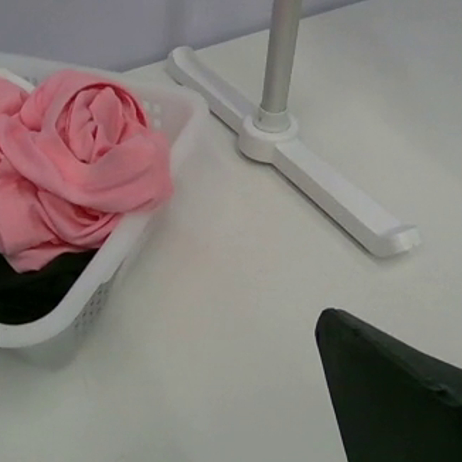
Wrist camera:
Robot, how far are your fingertips from the white basket near x=176, y=111? Reply in plain English.
Distance is 32.9 centimetres.
